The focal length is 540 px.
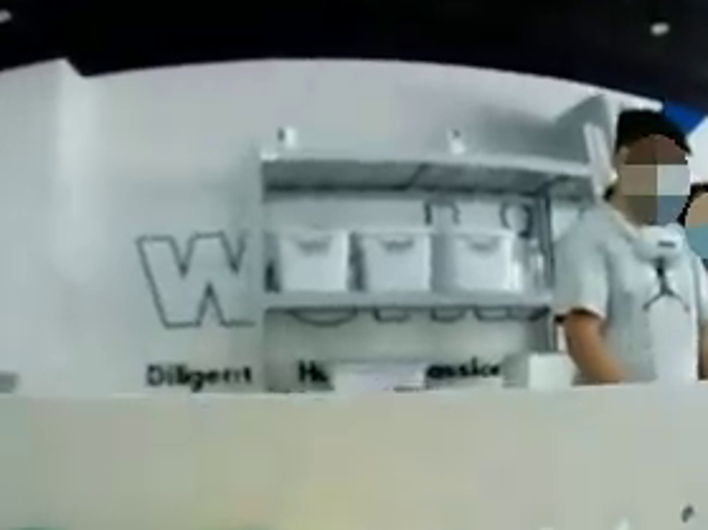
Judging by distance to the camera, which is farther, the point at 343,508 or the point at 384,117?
the point at 384,117

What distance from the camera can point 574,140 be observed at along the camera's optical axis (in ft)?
8.43

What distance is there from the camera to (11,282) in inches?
84.62

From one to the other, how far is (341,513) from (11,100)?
290.5 cm

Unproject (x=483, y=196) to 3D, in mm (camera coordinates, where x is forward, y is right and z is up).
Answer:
(2764, 683, 369)

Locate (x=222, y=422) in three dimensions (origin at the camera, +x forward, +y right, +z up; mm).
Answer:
(115, -29, -35)

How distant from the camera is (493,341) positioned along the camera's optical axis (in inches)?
105.35

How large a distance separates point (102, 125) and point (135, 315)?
1.05 metres

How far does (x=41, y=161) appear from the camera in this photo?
2257 millimetres

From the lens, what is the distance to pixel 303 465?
0.380 feet

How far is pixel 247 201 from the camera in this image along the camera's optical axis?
8.618 ft

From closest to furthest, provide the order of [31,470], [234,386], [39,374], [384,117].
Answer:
[31,470] → [39,374] → [234,386] → [384,117]

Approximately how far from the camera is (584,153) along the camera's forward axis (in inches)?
96.97

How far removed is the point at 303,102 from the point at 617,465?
275.6cm

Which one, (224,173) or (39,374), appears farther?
(224,173)

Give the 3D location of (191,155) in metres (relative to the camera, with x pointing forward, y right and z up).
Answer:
(2.616, -0.798, 0.573)

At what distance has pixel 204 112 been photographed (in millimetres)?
2649

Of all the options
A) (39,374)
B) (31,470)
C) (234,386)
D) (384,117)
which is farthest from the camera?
(384,117)

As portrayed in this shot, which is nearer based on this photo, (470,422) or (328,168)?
(470,422)

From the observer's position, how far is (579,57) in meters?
2.73

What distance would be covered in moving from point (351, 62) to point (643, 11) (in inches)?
63.49

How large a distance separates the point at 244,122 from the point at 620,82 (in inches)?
88.85

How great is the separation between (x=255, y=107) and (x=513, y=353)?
1.82 metres
